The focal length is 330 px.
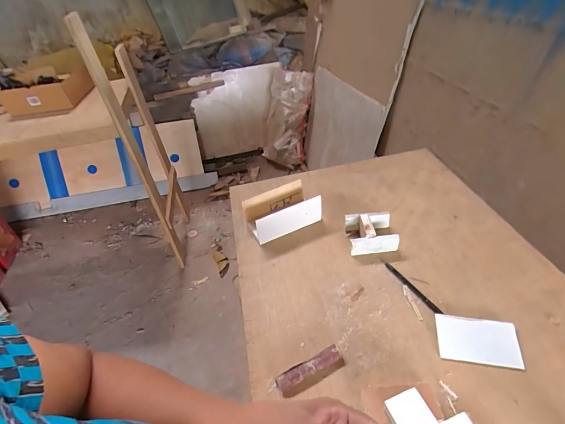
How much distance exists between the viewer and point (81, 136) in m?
1.13

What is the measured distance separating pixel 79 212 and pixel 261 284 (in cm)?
192.6

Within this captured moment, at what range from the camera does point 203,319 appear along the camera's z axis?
4.755ft

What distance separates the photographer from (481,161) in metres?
0.89

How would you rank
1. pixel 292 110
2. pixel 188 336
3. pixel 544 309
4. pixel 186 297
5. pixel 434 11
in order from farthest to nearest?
pixel 292 110 > pixel 186 297 > pixel 188 336 > pixel 434 11 > pixel 544 309

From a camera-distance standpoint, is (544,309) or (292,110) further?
(292,110)

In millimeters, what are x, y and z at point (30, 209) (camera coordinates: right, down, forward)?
(-1551, -18, 2028)

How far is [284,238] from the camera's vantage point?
674mm

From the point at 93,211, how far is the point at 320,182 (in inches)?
70.57

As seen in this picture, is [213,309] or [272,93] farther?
[272,93]

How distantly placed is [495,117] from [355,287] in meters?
0.64

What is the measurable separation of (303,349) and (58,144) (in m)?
1.13

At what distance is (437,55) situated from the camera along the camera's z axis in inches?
43.09

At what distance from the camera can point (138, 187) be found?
210.6 cm

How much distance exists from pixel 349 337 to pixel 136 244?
165.3 cm

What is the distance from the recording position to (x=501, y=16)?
831mm

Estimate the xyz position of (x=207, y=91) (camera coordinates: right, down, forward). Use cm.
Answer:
(-49.3, -79.8, 217.4)

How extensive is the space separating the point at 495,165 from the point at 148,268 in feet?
5.18

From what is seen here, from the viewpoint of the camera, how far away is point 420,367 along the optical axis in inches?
17.74

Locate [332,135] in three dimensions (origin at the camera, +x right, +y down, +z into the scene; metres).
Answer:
(0.284, -0.439, 1.878)

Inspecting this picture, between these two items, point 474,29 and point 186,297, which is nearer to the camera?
point 474,29

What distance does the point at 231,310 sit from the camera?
1465 mm

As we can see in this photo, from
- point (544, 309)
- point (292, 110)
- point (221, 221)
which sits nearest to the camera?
point (544, 309)
